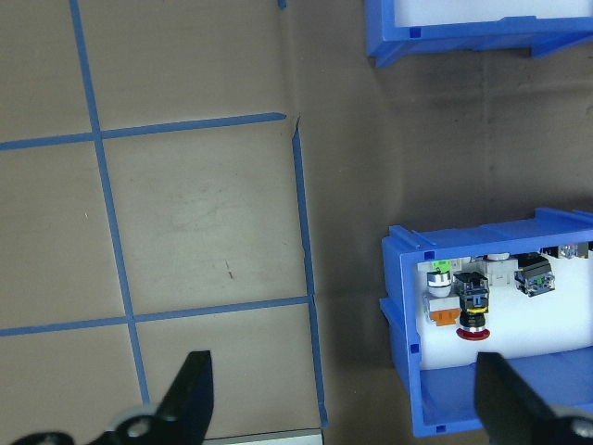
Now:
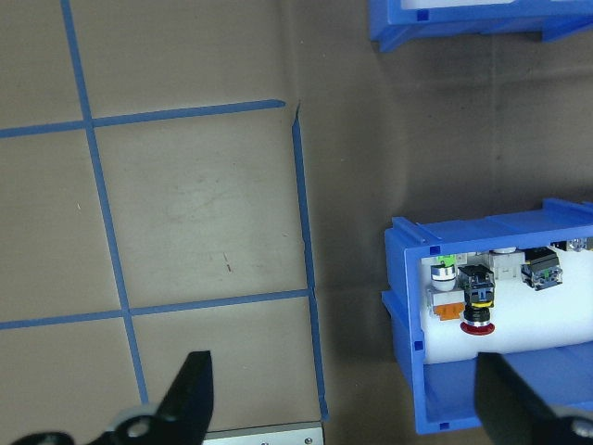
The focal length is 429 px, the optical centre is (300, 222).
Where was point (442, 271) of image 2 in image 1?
[438, 277]
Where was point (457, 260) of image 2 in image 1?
[452, 267]
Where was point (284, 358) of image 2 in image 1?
[285, 364]
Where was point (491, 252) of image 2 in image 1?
[485, 259]
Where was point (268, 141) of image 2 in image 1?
[269, 152]
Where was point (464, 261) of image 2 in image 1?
[459, 268]
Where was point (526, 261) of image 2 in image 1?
[519, 268]
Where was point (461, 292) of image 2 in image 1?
[457, 298]
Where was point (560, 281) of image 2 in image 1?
[552, 287]
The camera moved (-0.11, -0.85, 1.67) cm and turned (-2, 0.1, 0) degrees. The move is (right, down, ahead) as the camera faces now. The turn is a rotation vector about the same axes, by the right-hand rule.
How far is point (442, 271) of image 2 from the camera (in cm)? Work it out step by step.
Match in image 1: (438, 277)
Lens distortion: small
With the camera's turn undone = (438, 277) rotated by (2, -0.1, 0) degrees = (437, 262)
Parallax in y = 262 - 271 = -9 px, too small to triangulate
Depth by eye: about 49.0 cm
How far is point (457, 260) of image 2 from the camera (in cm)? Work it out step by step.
Match in image 1: (452, 267)
Lens distortion: small
With the camera's turn undone = (452, 267) rotated by (2, -0.1, 0) degrees = (451, 252)
Parallax in y = 252 - 260 = -8 px, too small to triangulate
Depth by eye: about 48.5 cm
